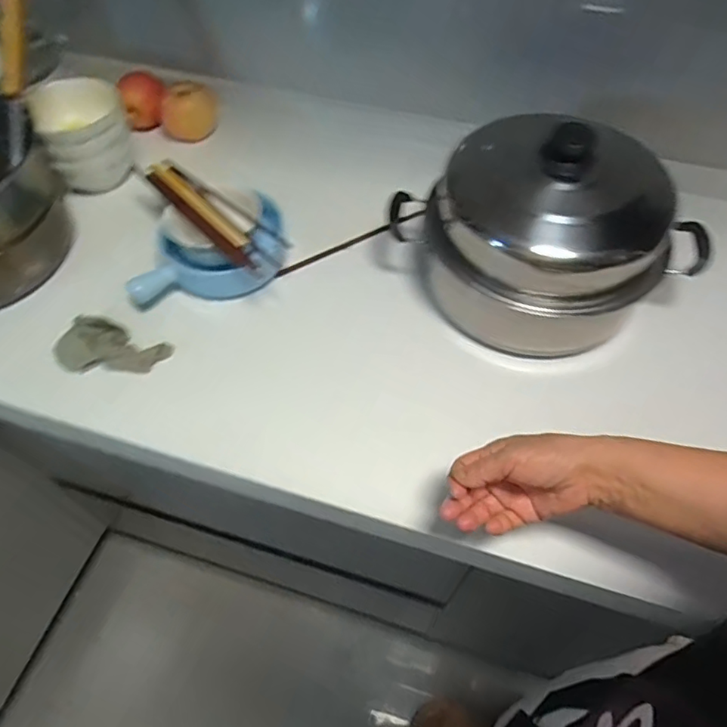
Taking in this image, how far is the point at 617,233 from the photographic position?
0.55m

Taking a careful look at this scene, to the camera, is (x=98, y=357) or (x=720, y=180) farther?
(x=720, y=180)

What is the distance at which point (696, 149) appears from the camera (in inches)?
39.08

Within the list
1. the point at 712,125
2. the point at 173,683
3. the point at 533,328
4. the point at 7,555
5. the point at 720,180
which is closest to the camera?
the point at 533,328

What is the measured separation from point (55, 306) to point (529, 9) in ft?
2.53

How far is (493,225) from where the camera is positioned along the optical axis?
0.53m

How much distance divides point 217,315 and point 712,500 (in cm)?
53.1

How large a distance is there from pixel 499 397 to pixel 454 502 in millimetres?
220

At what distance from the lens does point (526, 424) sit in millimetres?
644

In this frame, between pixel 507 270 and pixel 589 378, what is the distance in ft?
0.59

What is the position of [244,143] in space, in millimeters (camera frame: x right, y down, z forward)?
(-186, -345, 864)

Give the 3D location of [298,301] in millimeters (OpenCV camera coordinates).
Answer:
(-80, -76, 680)

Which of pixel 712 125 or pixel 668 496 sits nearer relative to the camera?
pixel 668 496

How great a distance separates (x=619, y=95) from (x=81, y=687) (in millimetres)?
1637

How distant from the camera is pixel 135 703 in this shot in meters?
1.28

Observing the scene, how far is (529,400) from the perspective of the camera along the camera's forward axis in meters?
0.64

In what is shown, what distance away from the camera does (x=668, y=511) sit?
1.310 ft

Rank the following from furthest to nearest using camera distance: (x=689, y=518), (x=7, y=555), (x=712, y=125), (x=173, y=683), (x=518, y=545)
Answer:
1. (x=173, y=683)
2. (x=7, y=555)
3. (x=712, y=125)
4. (x=518, y=545)
5. (x=689, y=518)

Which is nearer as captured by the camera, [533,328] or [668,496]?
[668,496]

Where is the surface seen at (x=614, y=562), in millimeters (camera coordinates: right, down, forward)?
(230, 183, 506)

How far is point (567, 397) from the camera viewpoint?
2.091 ft

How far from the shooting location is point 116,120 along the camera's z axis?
714 millimetres

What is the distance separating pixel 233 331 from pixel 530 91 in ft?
2.48
